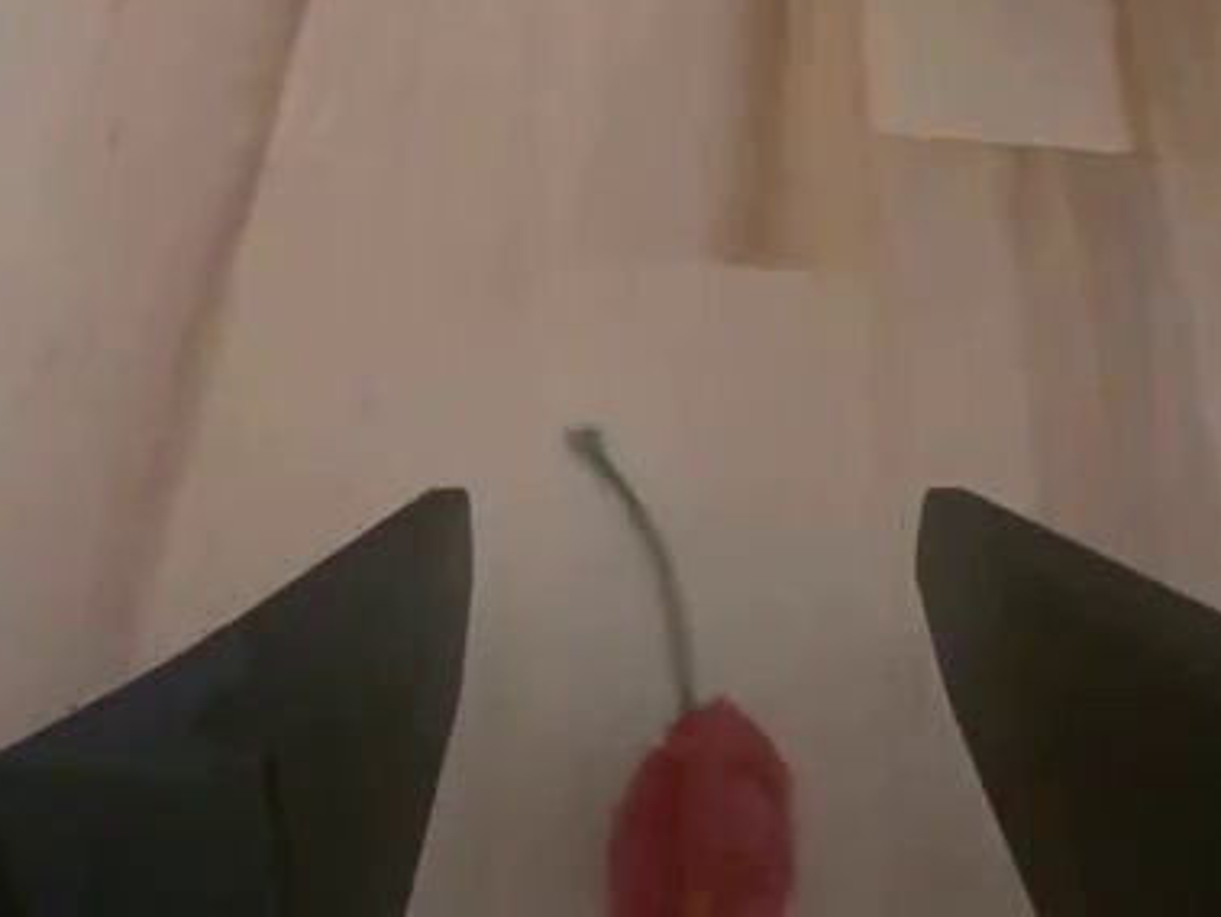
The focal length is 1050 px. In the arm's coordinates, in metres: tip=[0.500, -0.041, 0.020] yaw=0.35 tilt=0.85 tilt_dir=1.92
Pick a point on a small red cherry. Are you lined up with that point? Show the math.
Small red cherry: at (702, 808)
Spot straight below the gripper: (694, 585)
Gap right in the picture ~ 0.000 m
Gap up in the picture ~ -0.027 m
Picture right, in the arm's axes = (cos(yaw), sin(yaw)) = (cos(0.35), sin(0.35)) = (0.939, 0.343)
Picture up, in the arm's axes = (-sin(yaw), cos(yaw)) = (-0.343, 0.939)
Move = gap right * picture right + gap up * picture up = 0.000 * (0.939, 0.343) + (-0.027) * (-0.343, 0.939) = (0.009, -0.025) m
Goal = tip + move = (0.500, -0.041) + (0.009, -0.025) = (0.509, -0.066) m
Distance to move = sqrt(0.009**2 + (-0.025)**2) = 0.027 m
Lined up (within 0.02 m)? 0.027 >= 0.02, so no
